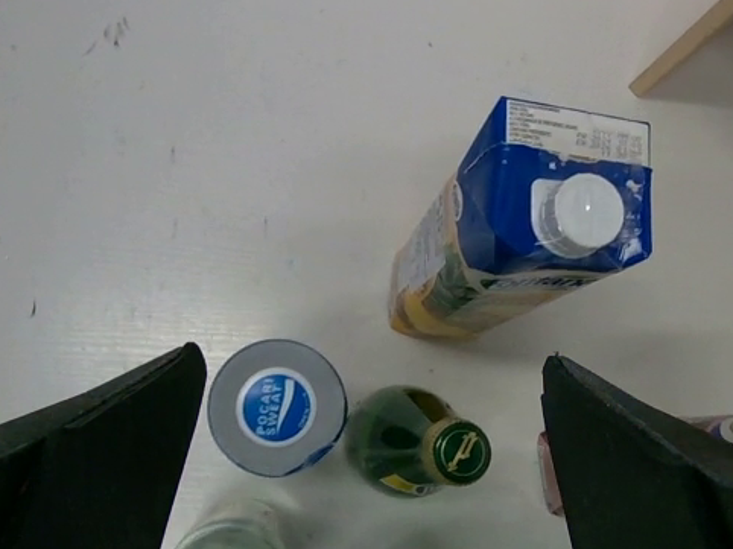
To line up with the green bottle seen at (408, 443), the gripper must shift right.
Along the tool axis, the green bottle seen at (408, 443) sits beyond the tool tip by 5 cm.
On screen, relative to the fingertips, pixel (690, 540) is lower.
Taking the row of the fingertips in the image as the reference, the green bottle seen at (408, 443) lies below it.
